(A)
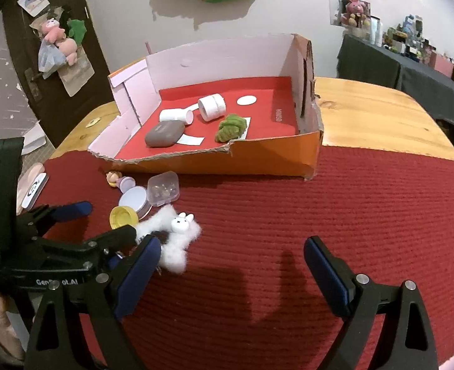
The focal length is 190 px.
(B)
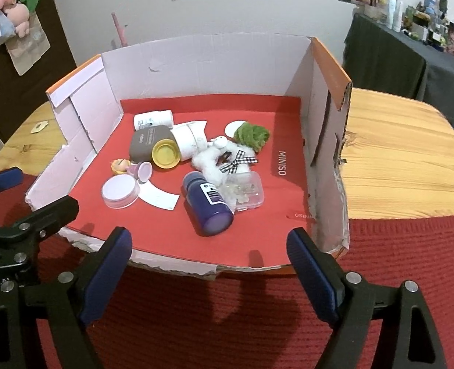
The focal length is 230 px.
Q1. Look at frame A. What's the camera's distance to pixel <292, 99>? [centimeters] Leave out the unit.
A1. 27.5

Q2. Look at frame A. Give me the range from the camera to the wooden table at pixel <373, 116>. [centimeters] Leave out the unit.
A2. 23.9

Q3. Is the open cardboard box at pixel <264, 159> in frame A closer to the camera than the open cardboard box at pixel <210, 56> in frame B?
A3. Yes.

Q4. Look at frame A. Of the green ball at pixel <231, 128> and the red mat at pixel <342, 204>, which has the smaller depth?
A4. red mat

